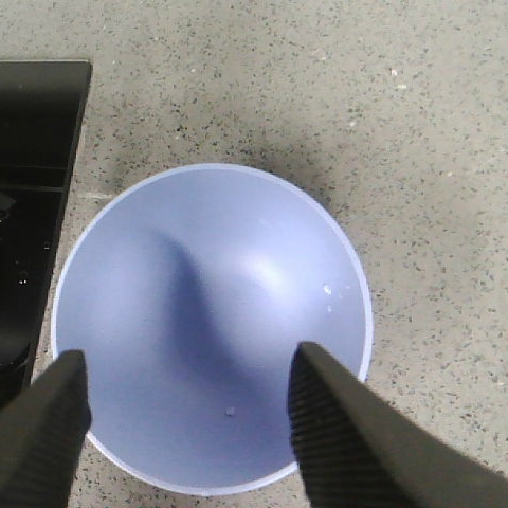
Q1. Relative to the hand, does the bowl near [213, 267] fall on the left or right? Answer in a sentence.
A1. The answer is right.

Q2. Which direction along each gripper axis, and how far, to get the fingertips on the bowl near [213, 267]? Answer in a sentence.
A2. Shift 0.6 inches to the right, 1.9 inches down and 7.0 inches forward.

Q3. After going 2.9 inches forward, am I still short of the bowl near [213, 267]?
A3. yes

